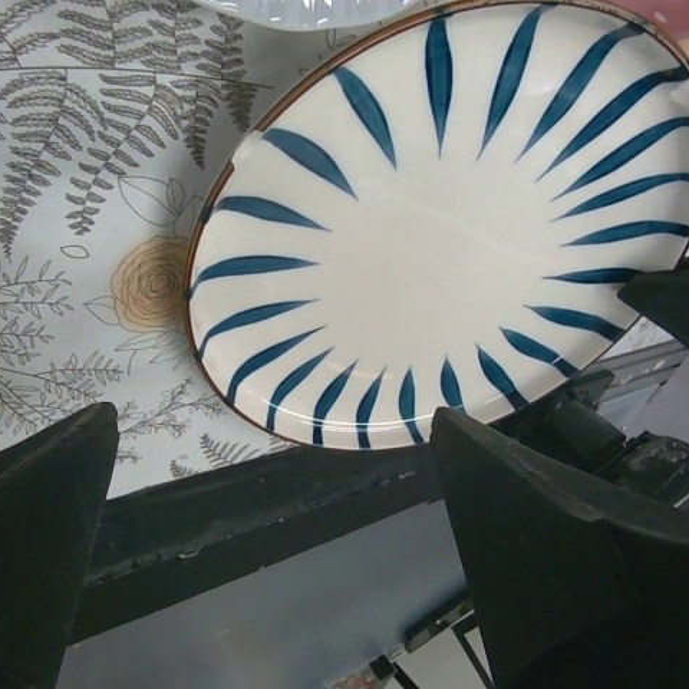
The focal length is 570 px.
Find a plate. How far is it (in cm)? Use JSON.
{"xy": [419, 243], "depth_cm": 21.7}
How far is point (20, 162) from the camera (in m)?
0.157
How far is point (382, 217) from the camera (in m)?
0.205
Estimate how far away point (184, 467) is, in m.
0.279
